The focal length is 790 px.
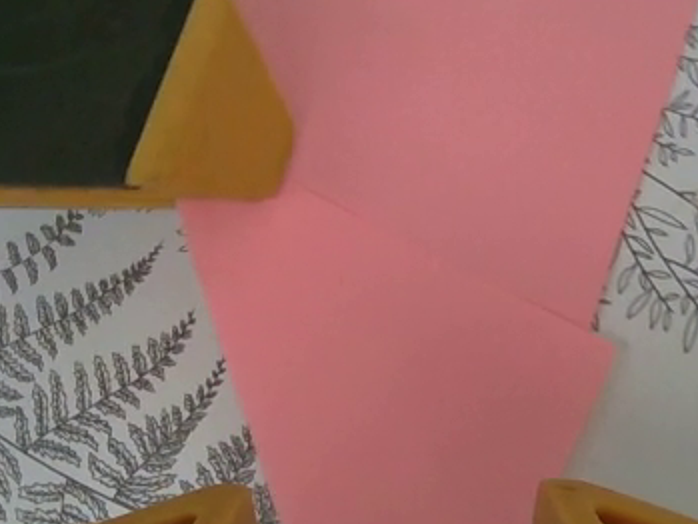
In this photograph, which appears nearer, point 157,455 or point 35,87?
point 35,87

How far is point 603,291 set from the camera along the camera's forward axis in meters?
0.155

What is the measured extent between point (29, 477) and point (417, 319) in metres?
0.089

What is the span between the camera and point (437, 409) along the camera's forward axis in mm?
156

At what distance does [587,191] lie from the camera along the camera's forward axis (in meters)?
0.161

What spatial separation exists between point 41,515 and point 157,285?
2.08 inches

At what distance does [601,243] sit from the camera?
0.157m

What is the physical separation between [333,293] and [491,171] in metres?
0.042

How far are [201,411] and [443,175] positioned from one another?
0.233ft

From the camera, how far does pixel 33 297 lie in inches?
7.19

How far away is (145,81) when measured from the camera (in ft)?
0.389

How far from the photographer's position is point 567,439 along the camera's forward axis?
14.9cm

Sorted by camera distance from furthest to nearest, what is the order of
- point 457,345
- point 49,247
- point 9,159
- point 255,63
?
point 49,247
point 457,345
point 255,63
point 9,159

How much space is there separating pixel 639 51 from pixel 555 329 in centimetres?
6.4

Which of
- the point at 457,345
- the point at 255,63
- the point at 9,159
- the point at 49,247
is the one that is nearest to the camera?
the point at 9,159

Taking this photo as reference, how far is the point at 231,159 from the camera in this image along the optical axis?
0.457 feet

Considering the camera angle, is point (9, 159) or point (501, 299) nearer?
point (9, 159)

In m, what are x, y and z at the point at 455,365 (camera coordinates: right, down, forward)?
(0.021, 0.020, 0.157)

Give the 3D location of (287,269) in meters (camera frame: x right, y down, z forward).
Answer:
(-0.013, 0.001, 0.170)

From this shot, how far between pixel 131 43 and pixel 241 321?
2.73 inches

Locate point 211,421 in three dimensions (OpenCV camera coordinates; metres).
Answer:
(-0.028, 0.033, 0.165)

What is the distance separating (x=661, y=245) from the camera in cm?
15.5
